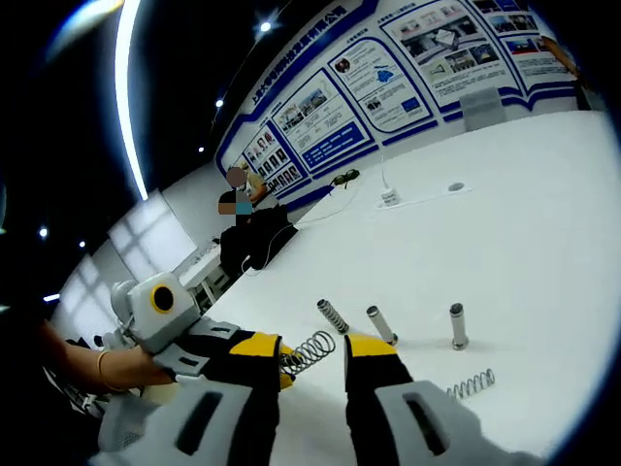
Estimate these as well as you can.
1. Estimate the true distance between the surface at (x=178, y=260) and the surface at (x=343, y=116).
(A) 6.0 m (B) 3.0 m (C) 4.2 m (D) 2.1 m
(C) 4.2 m
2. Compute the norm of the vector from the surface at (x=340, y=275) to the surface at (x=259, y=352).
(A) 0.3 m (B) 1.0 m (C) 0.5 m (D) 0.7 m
(A) 0.3 m
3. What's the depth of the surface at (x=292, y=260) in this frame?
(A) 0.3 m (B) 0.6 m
(B) 0.6 m
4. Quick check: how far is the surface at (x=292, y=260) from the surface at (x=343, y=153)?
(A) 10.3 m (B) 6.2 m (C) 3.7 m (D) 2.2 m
(D) 2.2 m
